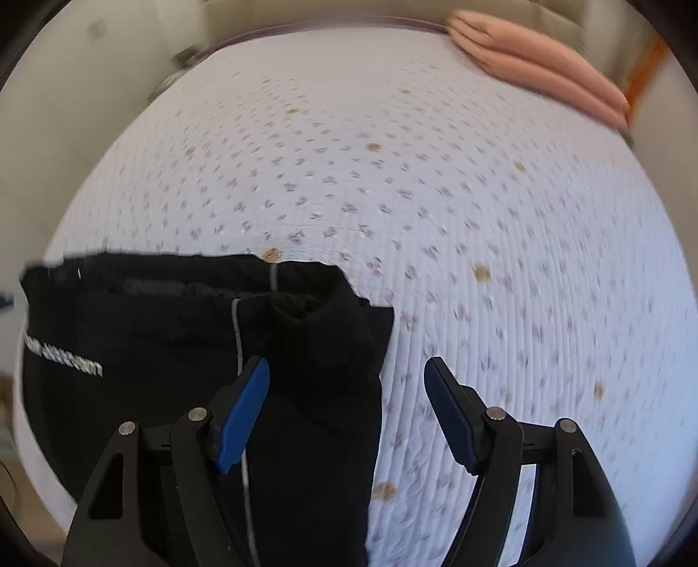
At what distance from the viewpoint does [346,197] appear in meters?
0.294

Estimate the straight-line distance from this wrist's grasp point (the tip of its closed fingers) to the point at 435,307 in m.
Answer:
0.136

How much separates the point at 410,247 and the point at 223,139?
1.220ft

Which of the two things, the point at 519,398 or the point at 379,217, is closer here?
the point at 519,398

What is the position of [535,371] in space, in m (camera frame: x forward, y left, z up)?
(0.202, -0.182, -0.078)

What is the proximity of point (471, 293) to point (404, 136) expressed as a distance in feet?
0.837

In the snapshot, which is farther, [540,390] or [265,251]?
[265,251]

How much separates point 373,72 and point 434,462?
2.309 feet

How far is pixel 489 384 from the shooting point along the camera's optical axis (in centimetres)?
20.4

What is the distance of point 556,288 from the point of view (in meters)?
0.234

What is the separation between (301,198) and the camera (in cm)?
29.7

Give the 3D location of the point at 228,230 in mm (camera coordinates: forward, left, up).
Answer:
(287, 140, 72)

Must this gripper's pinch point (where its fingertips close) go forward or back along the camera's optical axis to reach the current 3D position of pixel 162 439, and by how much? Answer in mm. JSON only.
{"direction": "back", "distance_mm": 66}

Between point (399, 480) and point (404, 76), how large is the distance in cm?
69.8

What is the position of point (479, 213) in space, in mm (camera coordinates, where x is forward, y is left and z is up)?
(279, -157, 92)

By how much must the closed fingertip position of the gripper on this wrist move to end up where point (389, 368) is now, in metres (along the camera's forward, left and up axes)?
(0.088, -0.035, -0.029)

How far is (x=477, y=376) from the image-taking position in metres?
0.209

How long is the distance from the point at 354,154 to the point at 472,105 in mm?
313

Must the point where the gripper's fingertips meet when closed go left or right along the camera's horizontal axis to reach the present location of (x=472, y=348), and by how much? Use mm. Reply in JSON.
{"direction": "right", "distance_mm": 112}

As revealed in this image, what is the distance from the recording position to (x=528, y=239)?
260 millimetres

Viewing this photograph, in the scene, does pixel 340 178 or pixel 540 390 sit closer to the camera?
pixel 540 390

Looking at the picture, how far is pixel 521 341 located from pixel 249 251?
11.59 inches

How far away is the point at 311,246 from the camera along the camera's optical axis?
0.270m

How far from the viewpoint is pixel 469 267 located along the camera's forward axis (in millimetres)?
251

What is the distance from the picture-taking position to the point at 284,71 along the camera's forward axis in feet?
1.633
